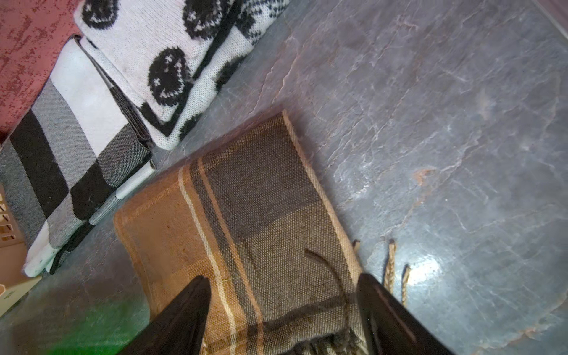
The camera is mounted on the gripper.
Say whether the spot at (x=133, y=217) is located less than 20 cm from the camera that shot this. no
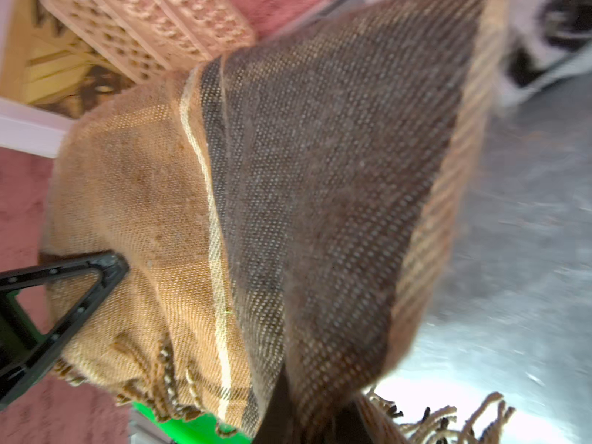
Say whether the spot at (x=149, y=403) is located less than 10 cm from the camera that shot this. no
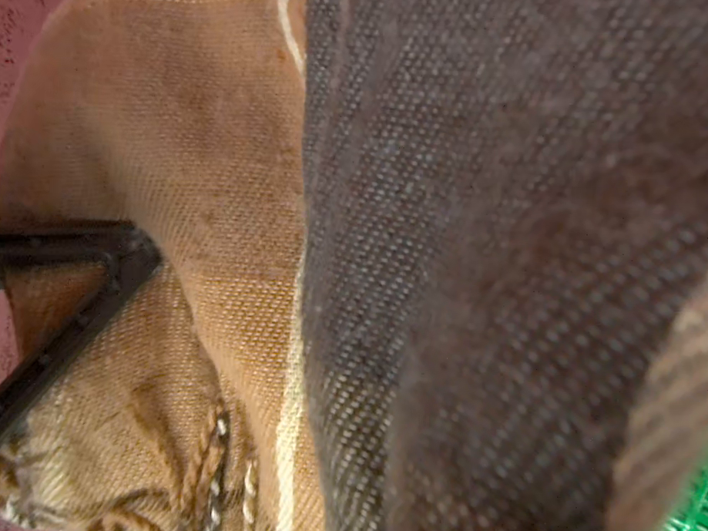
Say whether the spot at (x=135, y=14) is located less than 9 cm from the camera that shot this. no
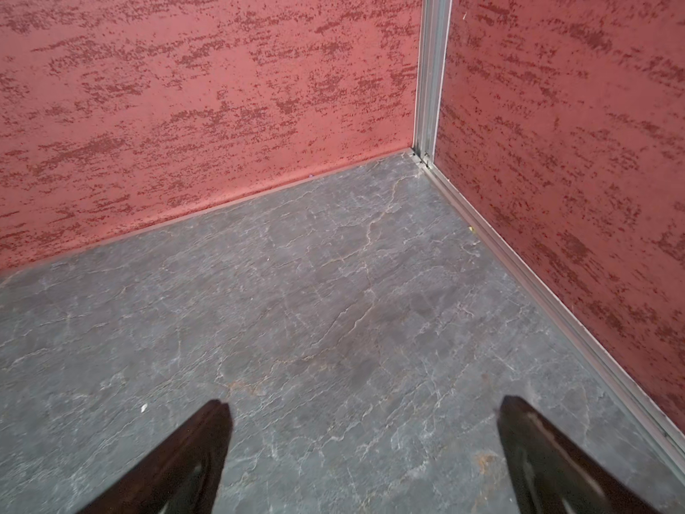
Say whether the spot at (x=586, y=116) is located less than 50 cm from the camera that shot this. yes
